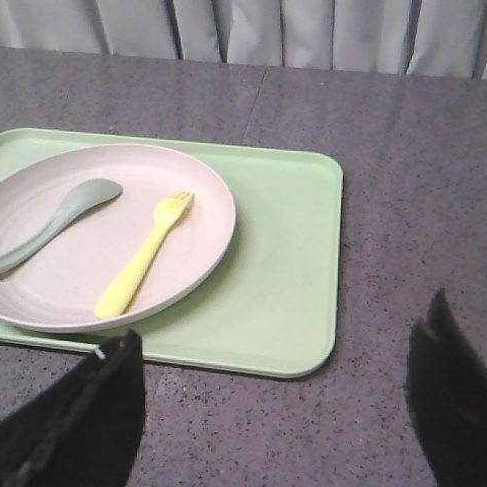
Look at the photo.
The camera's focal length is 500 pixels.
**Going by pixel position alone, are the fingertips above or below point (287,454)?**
Above.

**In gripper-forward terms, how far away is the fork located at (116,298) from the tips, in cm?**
Approx. 24.0 cm.

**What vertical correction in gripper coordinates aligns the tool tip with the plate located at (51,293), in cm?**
11.1 cm down.

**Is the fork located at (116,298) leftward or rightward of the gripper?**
Left.

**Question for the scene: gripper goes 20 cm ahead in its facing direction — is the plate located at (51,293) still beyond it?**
Yes.

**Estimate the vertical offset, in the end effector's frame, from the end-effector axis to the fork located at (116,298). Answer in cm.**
11.0 cm down.

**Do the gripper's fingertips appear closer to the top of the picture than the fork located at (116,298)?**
No.

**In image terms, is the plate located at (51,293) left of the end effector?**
Yes.

